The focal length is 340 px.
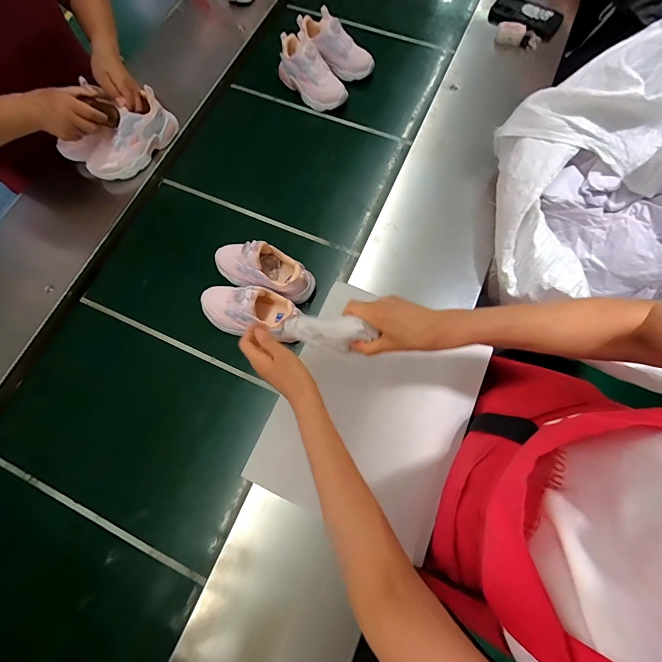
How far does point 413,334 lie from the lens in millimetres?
392

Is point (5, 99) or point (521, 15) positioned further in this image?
point (521, 15)

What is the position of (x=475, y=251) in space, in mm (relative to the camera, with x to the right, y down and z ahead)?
(283, -156, 657)

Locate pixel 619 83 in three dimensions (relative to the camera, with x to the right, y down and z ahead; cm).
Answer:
(43.6, -37.5, 50.8)

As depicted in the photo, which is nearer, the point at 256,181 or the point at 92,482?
the point at 92,482

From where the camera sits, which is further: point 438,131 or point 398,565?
point 438,131

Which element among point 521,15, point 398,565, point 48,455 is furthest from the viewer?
point 521,15

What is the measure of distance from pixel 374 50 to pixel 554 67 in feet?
1.552

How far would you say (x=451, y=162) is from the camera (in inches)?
28.87

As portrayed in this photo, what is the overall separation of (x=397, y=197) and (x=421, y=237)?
0.105m

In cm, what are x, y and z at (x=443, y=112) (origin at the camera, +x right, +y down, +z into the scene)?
(24.5, -47.7, 73.3)

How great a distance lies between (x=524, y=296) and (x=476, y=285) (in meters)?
0.085

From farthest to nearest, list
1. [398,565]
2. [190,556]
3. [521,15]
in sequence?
[521,15] > [190,556] > [398,565]

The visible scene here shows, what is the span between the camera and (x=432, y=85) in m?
0.798

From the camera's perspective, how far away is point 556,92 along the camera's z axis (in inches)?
21.52

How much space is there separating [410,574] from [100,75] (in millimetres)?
932

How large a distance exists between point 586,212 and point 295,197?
0.544 meters

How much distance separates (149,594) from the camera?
759mm

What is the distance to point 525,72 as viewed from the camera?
85.3cm

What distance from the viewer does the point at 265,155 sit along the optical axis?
744 mm

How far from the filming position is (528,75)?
33.65 inches

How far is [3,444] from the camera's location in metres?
0.600

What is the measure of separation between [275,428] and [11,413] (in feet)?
1.670
